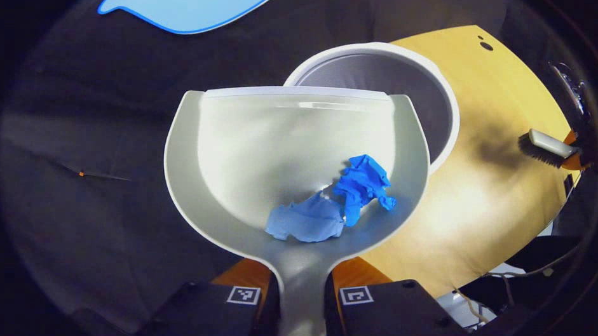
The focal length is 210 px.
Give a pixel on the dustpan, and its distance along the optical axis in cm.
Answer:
(274, 147), 15.0 cm

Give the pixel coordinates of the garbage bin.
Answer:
(445, 103)

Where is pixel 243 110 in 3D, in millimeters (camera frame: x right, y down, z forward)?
(-44, -52, 152)

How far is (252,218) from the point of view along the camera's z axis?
14.1cm

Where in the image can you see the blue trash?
(337, 208)

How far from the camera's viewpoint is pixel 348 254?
0.107 m

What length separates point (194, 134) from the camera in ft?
0.481

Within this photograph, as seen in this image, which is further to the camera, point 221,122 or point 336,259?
point 221,122

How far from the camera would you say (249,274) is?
0.096 metres

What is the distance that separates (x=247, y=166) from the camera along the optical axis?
5.83 inches

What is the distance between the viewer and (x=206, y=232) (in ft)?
0.350

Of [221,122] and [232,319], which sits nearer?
[232,319]

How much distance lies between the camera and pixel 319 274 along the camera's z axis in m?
0.098

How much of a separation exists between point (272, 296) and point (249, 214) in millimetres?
73

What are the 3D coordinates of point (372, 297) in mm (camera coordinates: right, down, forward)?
(30, 61, 64)

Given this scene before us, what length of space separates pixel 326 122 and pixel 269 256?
115 mm

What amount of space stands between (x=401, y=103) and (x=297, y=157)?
0.100 m

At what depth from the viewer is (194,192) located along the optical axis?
0.424 ft

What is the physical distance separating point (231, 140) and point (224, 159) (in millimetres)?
18

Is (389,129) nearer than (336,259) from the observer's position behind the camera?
No
